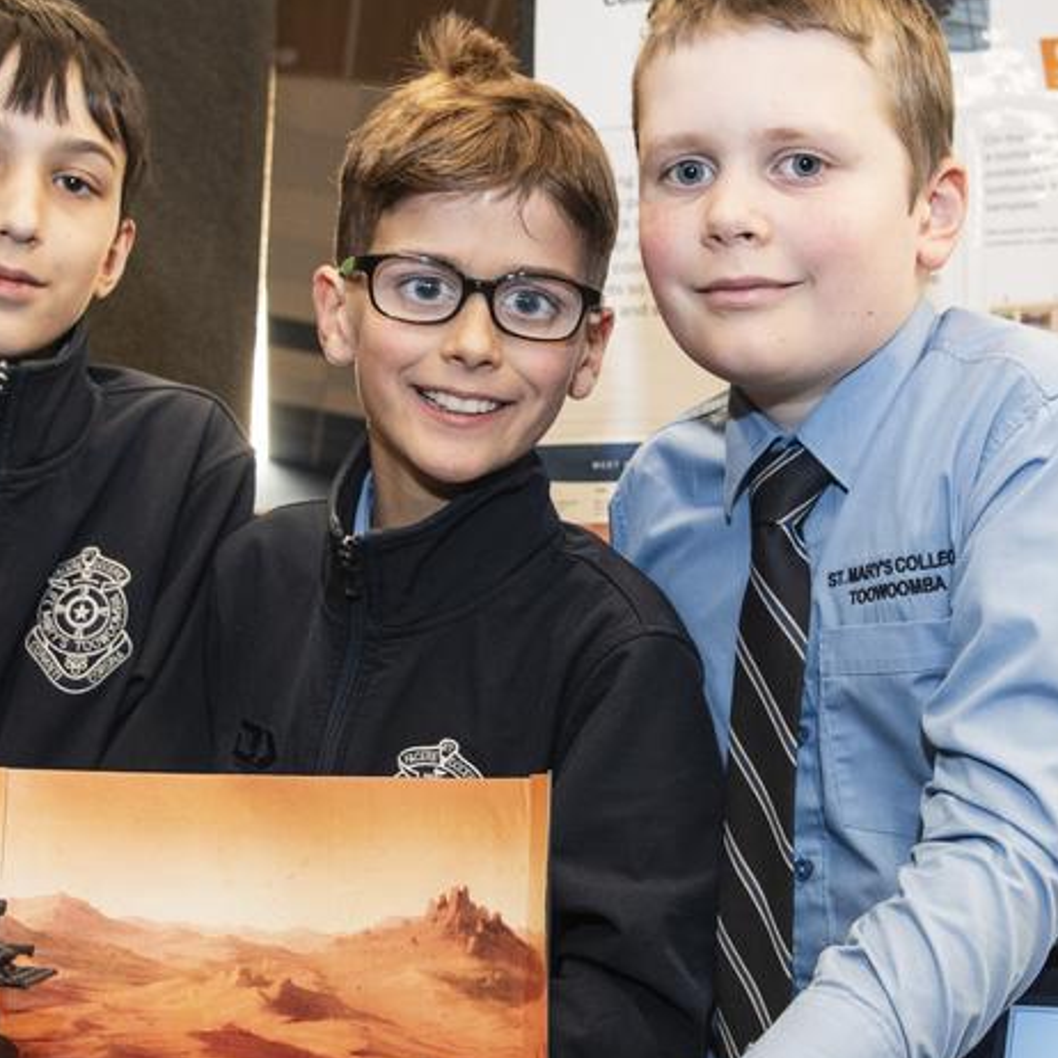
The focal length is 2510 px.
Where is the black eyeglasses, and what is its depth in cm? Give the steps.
Location: (454, 287)
Opposite edges: (342, 275), (598, 310)
Size in the image = sqrt((598 - 342)^2 + (310 - 275)^2) = 258 px
Physical size ≈ 14.5 cm
Depth = focal length * physical size / size in the image = 2510 * 14.5 / 258 = 141.1 cm
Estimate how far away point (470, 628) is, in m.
1.346
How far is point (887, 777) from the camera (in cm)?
130.4
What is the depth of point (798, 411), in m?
1.391
